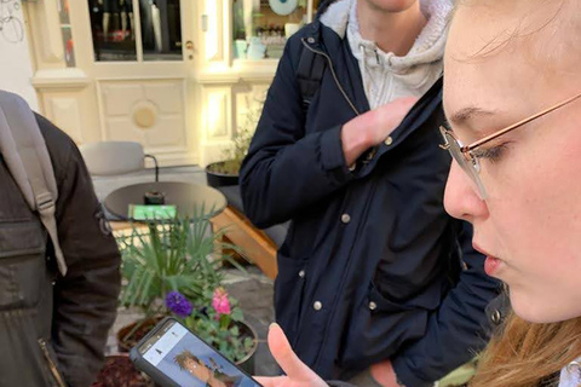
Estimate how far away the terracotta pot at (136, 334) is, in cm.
222.1
